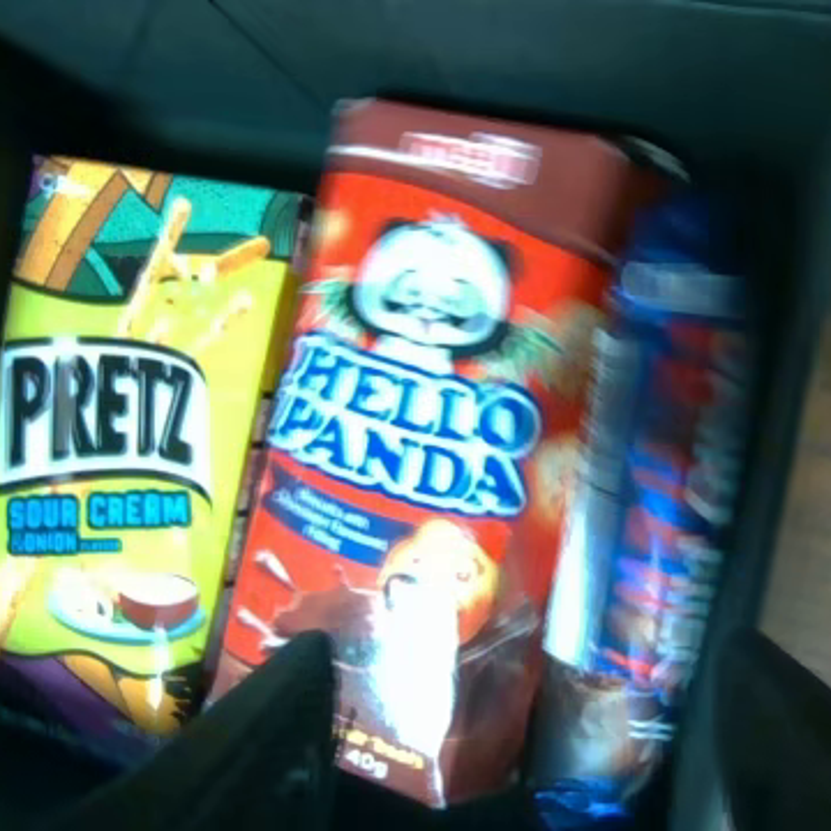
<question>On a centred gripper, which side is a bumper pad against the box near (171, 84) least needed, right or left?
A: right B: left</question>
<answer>A</answer>
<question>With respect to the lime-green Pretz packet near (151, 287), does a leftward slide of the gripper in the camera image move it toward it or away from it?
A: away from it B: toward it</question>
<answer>B</answer>
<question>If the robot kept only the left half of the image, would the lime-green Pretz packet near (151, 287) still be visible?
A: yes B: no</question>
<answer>A</answer>
